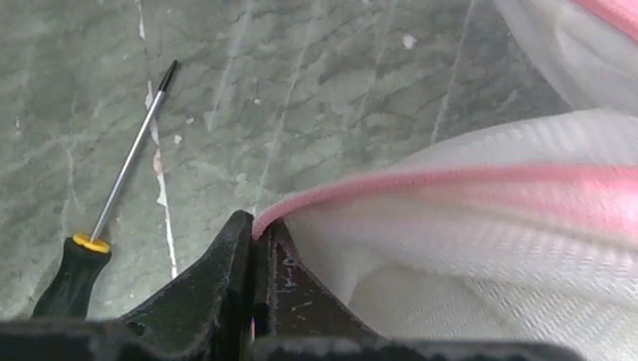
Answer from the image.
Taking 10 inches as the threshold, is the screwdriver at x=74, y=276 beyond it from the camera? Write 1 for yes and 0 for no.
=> 0
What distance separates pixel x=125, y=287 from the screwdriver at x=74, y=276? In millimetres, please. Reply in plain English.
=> Taking depth into account, pixel x=125, y=287 and the screwdriver at x=74, y=276 are 28 millimetres apart.
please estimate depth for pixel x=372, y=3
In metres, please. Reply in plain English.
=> The estimated depth of pixel x=372, y=3 from the camera is 0.247 metres.
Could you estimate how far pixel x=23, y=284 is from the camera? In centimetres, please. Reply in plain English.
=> From the lens, pixel x=23, y=284 is about 21.5 centimetres away.
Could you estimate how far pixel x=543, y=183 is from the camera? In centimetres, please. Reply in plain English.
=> The camera sees pixel x=543, y=183 at a depth of 12.4 centimetres.
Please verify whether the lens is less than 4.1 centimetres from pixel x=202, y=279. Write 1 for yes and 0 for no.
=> 0
